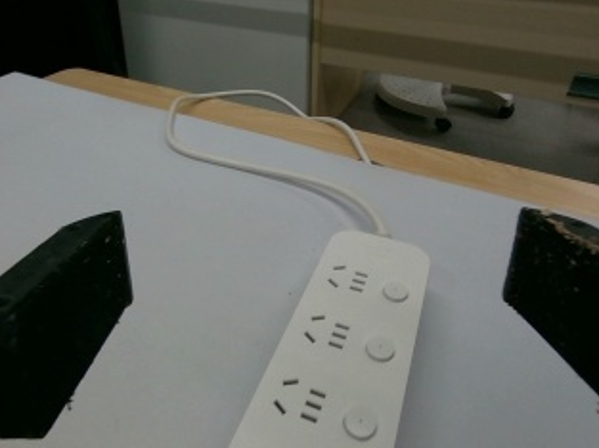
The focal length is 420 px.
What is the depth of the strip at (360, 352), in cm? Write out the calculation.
Physical span ≈ 6.8 cm
Edges: (281, 337), (411, 362)
Span in the image = √((411 - 281)² + (362 - 337)²) = 132 px
Distance from the camera = focal length × physical span / span in the image = 420 × 6.8 / 132 = 21.6 cm
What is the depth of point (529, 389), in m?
0.230
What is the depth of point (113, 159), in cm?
43.0
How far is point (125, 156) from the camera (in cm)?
43.7
